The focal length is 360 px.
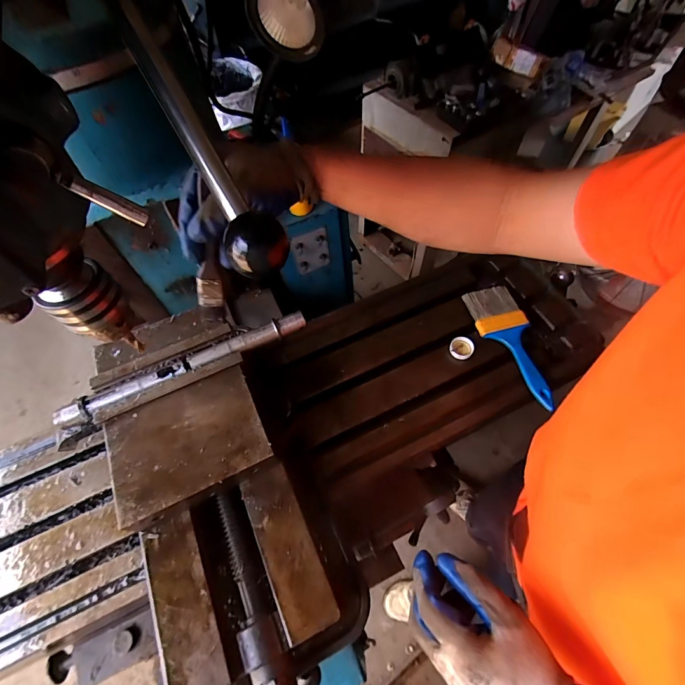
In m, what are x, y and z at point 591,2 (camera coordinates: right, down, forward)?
(0.774, -1.055, 1.112)

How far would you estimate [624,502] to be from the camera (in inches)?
9.69

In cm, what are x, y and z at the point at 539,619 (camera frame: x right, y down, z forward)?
(19.1, 27.0, 34.9)

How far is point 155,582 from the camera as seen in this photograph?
338 millimetres

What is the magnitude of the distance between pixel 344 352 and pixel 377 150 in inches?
47.26

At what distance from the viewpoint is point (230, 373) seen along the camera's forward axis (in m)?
0.393

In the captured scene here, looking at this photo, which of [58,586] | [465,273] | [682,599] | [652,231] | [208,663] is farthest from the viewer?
[465,273]

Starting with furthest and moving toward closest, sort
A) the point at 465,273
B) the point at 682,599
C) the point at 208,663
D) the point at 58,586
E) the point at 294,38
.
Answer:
the point at 465,273
the point at 58,586
the point at 294,38
the point at 208,663
the point at 682,599

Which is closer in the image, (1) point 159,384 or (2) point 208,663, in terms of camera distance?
(2) point 208,663

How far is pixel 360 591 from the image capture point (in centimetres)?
37.4

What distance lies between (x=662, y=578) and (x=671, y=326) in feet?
0.507

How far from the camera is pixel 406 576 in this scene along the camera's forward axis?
1.157 metres

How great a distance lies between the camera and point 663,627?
0.224 metres

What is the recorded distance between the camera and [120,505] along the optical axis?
33.3 cm

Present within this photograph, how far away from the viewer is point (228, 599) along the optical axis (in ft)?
1.217

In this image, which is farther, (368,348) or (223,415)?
(368,348)

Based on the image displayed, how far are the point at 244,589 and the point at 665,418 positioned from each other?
1.224ft

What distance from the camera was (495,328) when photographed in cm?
52.4

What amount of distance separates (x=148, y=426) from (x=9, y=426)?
163.8 cm

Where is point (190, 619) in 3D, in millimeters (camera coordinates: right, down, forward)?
(-136, 248, 320)

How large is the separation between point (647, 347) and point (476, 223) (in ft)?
0.635

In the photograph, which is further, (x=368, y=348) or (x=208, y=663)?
(x=368, y=348)

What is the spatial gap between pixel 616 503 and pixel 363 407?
0.292 m
